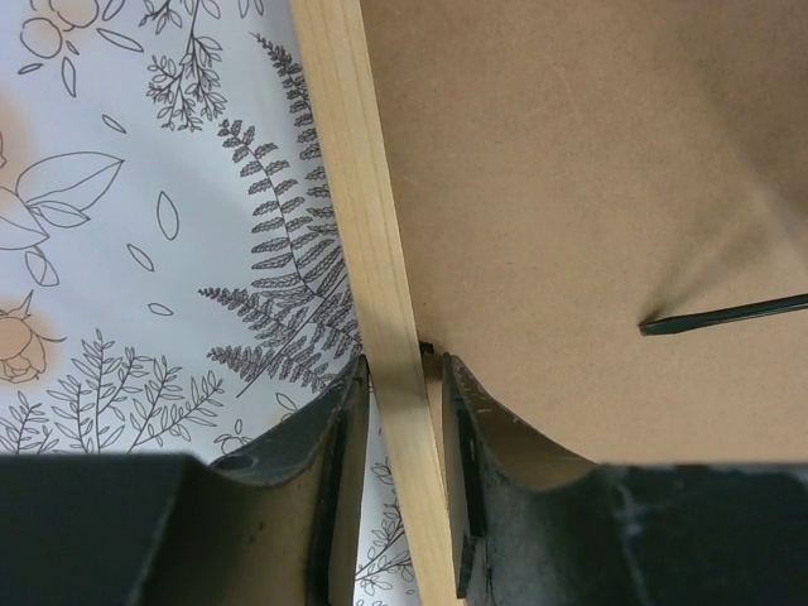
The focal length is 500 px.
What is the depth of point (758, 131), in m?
0.15
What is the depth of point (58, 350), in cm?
13.4
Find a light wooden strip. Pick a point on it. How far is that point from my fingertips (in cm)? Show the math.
Where the fingertips would meet: pixel (404, 369), depth: about 14.9 cm
Light wooden strip: pixel (330, 25), depth: about 11.2 cm
Forward = object depth - fingertip depth = 11.2 - 14.9 = -3.7 cm
Right of the fingertips: about -1.6 cm
Down from the fingertips: about -8.3 cm
Distance = sqrt(forward^2 + right^2 + down^2) = sqrt((-3.7)^2 + (-1.6)^2 + (-8.3)^2) = 9.2 cm
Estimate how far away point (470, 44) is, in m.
0.13
